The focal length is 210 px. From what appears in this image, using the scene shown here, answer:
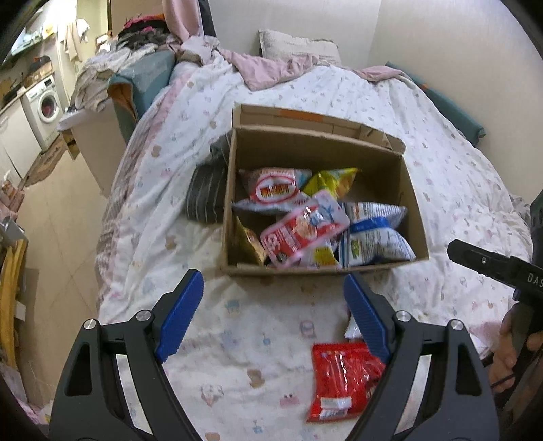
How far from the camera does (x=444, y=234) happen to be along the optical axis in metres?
0.356

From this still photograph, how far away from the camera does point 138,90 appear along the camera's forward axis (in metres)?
0.327

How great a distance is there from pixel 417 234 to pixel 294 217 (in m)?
0.195

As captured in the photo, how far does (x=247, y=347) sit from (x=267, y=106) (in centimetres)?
44.1

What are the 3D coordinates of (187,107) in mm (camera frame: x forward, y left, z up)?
(432, 210, 272)

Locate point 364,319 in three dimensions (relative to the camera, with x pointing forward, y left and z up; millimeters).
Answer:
(79, -41, -45)

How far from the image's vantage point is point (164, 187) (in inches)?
13.81

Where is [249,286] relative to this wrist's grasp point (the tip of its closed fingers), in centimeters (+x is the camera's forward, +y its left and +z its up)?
(13.8, 3.1, -5.7)

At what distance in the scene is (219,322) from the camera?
0.231 meters

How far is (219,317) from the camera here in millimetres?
235

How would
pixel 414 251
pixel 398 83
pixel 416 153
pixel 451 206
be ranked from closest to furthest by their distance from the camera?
pixel 414 251
pixel 451 206
pixel 416 153
pixel 398 83

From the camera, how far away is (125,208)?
30.3 centimetres

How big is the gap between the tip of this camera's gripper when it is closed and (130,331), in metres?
0.092

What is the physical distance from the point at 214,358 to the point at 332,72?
108.7 cm

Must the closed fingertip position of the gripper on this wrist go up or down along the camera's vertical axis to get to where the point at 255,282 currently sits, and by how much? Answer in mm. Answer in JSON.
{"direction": "down", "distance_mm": 53}

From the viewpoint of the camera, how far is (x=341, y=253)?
285 millimetres

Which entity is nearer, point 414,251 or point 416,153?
point 414,251

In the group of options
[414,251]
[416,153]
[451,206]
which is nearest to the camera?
[414,251]

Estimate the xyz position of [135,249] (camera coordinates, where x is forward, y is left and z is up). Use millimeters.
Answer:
(287, 224, -52)

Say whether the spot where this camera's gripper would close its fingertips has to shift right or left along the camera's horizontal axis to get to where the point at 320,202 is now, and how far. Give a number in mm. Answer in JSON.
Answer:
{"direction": "right", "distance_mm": 62}

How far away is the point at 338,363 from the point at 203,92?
0.664 metres

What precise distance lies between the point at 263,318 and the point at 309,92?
74.2cm

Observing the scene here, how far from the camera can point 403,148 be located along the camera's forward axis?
0.303m

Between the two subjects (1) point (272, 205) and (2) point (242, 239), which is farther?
(1) point (272, 205)

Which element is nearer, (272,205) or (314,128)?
(272,205)

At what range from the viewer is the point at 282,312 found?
256 millimetres

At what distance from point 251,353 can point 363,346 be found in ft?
0.466
